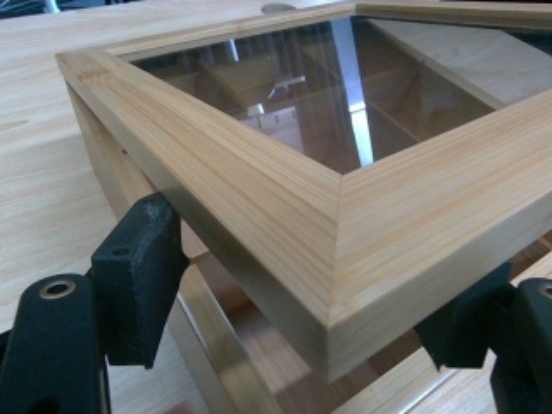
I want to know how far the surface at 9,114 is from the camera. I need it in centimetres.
Roughly 28.7 centimeters.
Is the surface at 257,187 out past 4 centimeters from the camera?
Yes.
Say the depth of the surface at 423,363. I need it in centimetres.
Roughly 12.7 centimeters.
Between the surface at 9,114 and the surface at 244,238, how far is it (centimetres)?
Roughly 31.4 centimeters.
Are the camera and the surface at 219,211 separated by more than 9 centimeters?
No.
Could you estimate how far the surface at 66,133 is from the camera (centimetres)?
Roughly 28.0 centimeters.
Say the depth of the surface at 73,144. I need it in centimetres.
Roughly 27.4 centimeters.
